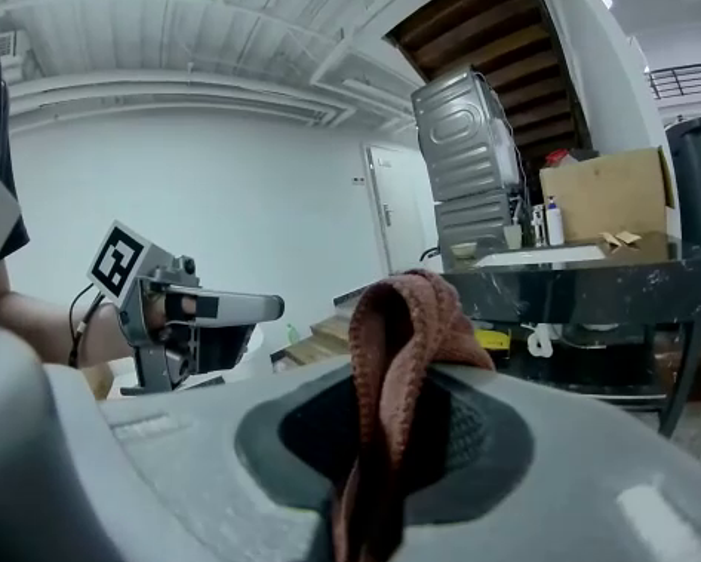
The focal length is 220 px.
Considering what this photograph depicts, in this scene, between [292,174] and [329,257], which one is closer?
[292,174]

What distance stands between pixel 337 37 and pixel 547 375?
2.678 m

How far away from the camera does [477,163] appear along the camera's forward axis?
1.078 meters

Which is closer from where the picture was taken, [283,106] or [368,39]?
[368,39]

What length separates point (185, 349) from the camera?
0.707ft

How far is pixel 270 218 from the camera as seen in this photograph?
2.196 meters

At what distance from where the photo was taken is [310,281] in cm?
249.5

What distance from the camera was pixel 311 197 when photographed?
2.450 meters

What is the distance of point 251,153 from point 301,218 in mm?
868

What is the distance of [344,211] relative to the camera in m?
2.718

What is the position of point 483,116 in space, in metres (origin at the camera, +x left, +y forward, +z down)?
(-0.765, 0.944, -0.951)

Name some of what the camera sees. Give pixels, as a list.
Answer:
- cloth [403,364]

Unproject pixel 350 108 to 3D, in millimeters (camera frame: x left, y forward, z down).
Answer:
(56, 2156, -1985)

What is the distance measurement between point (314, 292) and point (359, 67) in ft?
8.252

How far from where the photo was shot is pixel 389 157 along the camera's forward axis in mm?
3071

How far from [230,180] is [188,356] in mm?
2229

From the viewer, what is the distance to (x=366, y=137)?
9.330 feet

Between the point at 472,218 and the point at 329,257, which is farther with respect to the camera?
the point at 329,257
